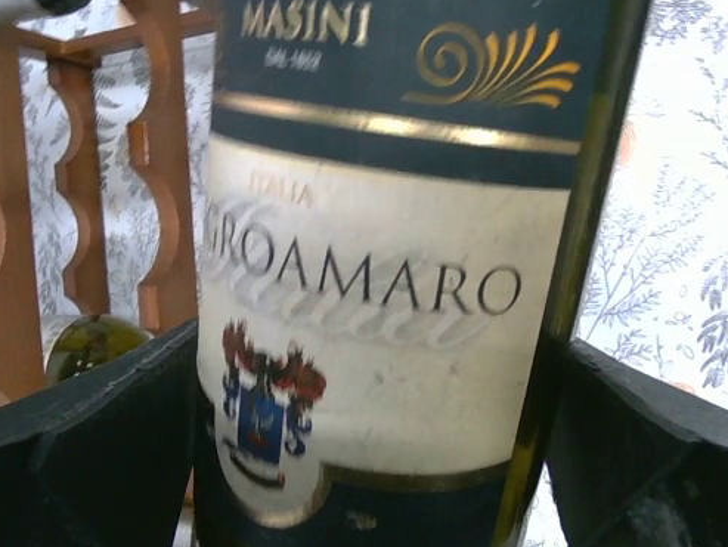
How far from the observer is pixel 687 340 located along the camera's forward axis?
14.26 inches

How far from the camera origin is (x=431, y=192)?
0.280 ft

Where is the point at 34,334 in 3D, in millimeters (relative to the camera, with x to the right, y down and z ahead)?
(-155, 29, 273)

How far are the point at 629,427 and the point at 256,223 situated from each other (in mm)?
69

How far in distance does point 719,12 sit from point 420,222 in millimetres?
357

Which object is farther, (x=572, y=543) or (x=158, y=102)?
(x=158, y=102)

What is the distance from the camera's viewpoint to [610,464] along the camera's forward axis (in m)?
0.101

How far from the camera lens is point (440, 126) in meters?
0.083

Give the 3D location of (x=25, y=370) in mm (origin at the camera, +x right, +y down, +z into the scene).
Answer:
(-156, 45, 268)

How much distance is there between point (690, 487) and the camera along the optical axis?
0.247 feet

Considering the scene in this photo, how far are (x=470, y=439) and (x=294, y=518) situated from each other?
34 millimetres

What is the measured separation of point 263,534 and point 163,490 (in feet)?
0.088

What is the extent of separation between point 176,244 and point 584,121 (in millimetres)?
308

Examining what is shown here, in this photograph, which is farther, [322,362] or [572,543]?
[572,543]

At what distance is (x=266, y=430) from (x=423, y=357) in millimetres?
31

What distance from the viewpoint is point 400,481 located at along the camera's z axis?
0.098 meters

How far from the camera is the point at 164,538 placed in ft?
0.397

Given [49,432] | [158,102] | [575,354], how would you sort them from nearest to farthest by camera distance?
1. [49,432]
2. [575,354]
3. [158,102]

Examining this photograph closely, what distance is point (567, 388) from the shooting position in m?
0.122

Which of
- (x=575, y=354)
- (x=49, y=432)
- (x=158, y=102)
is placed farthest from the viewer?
(x=158, y=102)

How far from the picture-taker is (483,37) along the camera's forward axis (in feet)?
0.263

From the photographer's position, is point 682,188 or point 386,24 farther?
point 682,188

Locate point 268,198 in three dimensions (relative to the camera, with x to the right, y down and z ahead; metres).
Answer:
(-0.015, -0.012, 0.092)
